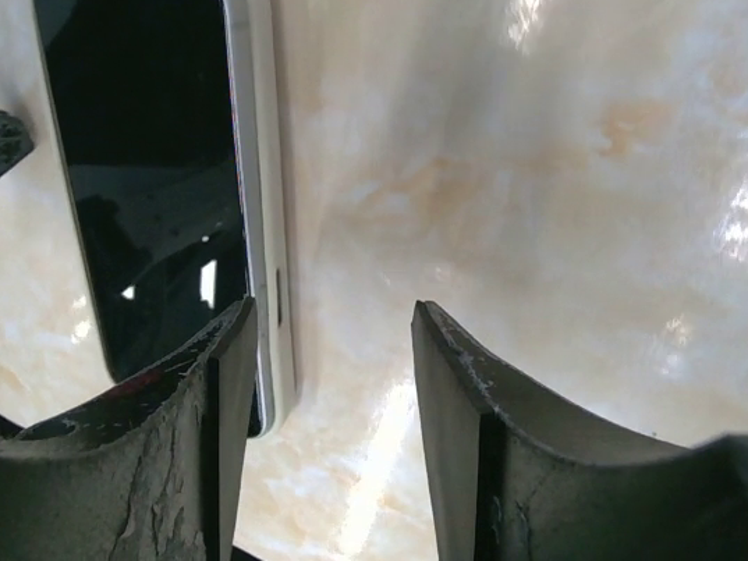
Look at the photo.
* **jaw tip to the phone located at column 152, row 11 distance:** 9.1 cm
